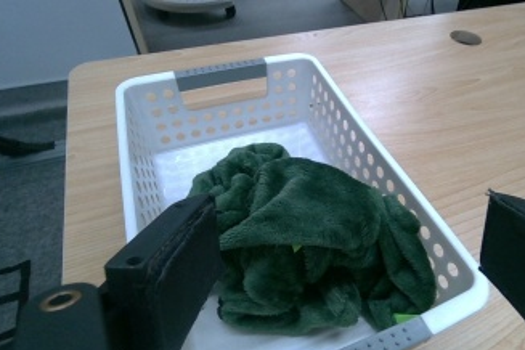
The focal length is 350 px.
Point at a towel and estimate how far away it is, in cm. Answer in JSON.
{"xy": [312, 233], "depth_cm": 18.2}
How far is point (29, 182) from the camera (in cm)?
103.7
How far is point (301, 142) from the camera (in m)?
0.352
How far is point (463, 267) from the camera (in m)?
0.194
